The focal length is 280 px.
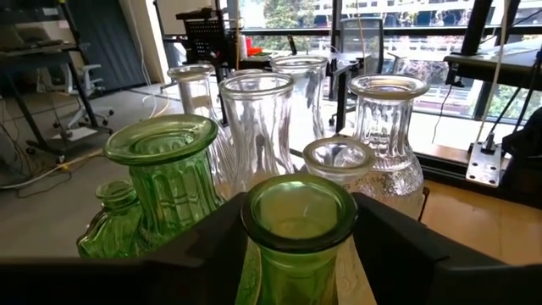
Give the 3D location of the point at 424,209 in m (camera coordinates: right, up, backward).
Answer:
(0.265, -0.096, -0.478)

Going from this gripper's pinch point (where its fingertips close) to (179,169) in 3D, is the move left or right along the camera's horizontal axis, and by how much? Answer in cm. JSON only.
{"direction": "left", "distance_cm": 5.4}

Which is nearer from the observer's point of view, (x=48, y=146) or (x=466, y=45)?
(x=466, y=45)

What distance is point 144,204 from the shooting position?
0.138 meters

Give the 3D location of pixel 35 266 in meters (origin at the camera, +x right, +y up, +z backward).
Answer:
(-0.031, -0.014, -0.035)

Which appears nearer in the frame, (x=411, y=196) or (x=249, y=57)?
(x=411, y=196)

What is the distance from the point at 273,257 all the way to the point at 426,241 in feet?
0.139

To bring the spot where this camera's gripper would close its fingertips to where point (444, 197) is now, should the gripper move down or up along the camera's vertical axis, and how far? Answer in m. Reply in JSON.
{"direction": "down", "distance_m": 0.059}

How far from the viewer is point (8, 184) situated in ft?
7.070

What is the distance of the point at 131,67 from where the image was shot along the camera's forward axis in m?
4.373

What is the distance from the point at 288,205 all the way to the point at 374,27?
3.201 metres

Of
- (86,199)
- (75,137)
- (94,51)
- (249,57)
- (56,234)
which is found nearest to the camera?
(56,234)

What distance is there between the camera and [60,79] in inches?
113.98

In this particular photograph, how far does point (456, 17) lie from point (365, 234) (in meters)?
3.531

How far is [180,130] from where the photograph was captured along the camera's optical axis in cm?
13.7

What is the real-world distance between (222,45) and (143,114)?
180.0 centimetres

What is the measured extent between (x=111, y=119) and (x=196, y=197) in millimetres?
3779

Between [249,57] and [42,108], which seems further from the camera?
[42,108]

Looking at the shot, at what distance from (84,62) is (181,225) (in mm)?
3952

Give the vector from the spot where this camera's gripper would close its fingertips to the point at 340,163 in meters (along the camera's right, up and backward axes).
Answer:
(0.026, 0.014, -0.038)

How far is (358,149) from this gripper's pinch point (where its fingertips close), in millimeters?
64

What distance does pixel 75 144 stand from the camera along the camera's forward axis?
2641 mm

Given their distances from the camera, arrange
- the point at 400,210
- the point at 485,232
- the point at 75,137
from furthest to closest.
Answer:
the point at 75,137, the point at 485,232, the point at 400,210

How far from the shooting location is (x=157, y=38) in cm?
425.2

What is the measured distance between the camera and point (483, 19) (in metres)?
0.864

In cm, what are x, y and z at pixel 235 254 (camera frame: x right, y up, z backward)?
(-1.1, -2.9, -8.0)

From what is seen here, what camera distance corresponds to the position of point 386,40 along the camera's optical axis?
3.071 m
